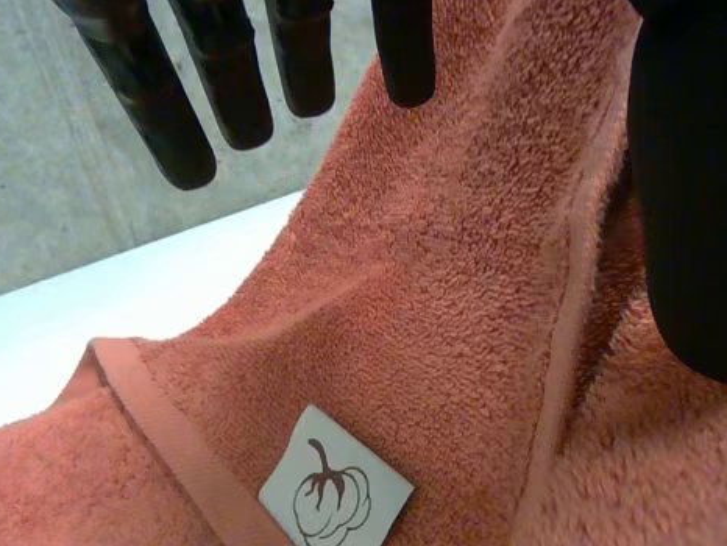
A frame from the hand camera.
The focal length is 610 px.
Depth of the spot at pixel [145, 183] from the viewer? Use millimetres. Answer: 607 millimetres
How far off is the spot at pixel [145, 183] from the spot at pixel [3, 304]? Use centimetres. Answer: 16.4 centimetres
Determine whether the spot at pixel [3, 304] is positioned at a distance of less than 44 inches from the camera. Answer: yes
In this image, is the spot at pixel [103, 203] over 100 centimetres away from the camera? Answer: no
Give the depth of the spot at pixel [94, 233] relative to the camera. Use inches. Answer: 23.2 inches
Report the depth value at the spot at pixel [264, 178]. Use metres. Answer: 0.669 metres
